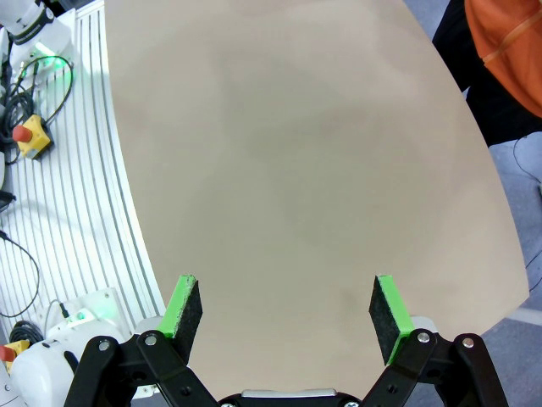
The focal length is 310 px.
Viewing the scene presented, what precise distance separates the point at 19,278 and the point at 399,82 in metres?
0.924

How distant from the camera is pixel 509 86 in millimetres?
483

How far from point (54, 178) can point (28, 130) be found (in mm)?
135

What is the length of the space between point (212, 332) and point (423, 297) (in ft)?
1.039

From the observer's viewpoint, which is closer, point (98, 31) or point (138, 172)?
point (138, 172)

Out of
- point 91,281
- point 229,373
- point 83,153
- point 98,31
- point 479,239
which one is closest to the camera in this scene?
point 229,373

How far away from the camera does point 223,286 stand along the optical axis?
0.421 metres

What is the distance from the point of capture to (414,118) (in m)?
0.458

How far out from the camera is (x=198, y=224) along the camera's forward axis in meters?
0.434

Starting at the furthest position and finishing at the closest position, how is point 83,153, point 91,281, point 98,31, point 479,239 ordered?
point 98,31
point 83,153
point 91,281
point 479,239

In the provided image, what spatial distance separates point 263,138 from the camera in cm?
45.2

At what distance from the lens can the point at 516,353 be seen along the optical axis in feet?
4.020

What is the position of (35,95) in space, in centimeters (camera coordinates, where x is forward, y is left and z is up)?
(63.1, 64.4, 31.4)

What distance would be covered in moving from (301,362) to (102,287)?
0.426m

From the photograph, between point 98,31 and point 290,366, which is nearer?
point 290,366

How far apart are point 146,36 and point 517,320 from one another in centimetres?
201.1

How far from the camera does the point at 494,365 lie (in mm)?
1222

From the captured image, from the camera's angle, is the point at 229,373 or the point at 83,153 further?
the point at 83,153

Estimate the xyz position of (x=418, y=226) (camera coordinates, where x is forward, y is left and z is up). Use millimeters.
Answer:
(433, -223, -25)

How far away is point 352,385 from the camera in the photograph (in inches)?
15.75

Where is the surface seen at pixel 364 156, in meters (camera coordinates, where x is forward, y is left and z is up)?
(0.448, -0.141, 0.081)

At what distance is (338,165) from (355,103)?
0.110 m

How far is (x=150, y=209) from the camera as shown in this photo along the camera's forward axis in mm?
437
